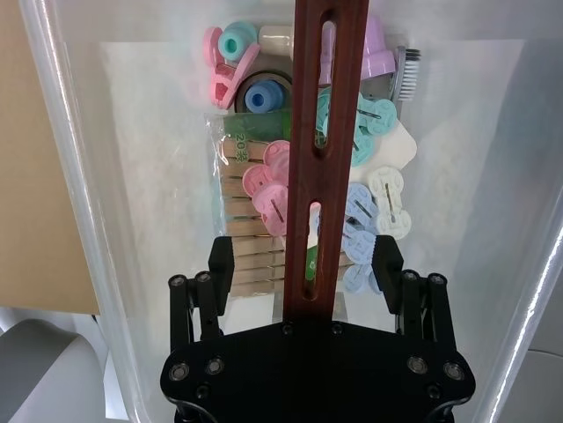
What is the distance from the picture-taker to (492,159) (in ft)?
0.86

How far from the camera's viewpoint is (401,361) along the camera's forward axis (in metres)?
0.11

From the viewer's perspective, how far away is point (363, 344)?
0.12m

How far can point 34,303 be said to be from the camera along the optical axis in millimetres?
426

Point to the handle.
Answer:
(322, 132)

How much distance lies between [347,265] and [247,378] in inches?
6.53

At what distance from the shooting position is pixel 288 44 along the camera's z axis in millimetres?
222

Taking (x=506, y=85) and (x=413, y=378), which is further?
(x=506, y=85)

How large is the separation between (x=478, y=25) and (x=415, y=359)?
22.7 centimetres

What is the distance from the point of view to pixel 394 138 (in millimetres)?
237

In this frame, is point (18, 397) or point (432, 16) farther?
point (18, 397)

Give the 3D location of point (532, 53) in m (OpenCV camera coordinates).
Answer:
(0.171, -0.107, 0.231)

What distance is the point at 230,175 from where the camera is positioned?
0.785 ft

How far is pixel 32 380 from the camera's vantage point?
1.377 ft

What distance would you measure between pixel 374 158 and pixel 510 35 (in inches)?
4.78

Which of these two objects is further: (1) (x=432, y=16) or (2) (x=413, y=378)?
(1) (x=432, y=16)

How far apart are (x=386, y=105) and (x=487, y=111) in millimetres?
84

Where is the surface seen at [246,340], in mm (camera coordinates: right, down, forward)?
(-11, 45, 120)

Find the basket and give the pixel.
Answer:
[80,175]
